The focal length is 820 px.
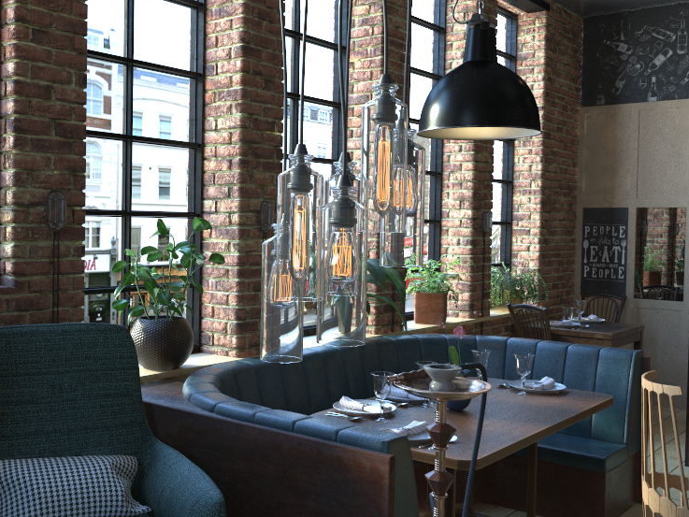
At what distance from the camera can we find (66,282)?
3.05 meters

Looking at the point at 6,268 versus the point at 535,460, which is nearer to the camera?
the point at 6,268

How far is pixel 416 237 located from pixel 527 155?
5.66 metres

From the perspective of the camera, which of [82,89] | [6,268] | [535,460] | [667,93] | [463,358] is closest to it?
[6,268]

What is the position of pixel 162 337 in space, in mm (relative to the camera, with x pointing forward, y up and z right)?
(3438, -334, -771)

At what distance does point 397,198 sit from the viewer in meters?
1.38

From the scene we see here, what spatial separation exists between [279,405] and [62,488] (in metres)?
1.42

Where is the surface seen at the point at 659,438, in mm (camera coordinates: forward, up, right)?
(6037, -1258, 2186)

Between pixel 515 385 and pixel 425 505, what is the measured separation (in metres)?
0.75

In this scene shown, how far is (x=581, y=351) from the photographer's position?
4.60 meters

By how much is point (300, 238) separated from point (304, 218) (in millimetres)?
35

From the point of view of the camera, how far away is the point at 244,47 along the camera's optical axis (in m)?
3.84

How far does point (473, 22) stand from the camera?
358cm

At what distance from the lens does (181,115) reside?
3.91m

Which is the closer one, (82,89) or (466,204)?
(82,89)

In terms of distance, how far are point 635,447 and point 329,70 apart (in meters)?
2.67

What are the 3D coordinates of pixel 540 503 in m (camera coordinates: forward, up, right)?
(4.32, -1.24, 0.99)

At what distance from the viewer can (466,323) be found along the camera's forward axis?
578 cm

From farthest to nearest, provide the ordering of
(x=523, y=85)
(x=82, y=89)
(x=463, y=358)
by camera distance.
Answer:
(x=463, y=358) > (x=523, y=85) > (x=82, y=89)

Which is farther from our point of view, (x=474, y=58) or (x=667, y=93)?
(x=667, y=93)

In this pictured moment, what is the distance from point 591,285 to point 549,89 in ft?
5.83

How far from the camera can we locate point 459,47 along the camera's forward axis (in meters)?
5.89

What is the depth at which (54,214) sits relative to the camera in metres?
2.94
